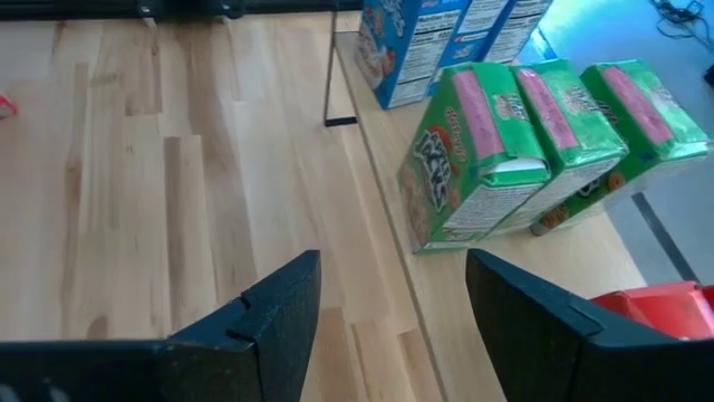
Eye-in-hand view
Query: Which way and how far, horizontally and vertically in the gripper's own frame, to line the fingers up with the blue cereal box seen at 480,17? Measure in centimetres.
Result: Go 7.9 cm to the right and 9.1 cm up.
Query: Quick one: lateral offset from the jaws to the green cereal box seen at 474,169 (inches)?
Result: Looks like 1.8 in to the right.
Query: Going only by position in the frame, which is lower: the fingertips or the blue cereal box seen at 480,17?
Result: The fingertips are lower in the frame.
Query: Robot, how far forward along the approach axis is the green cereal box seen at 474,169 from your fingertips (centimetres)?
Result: I'd say 7.9 cm.
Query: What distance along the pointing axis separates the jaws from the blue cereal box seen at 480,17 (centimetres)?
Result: Still 21.3 cm.
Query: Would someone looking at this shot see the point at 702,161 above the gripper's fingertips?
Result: Yes.
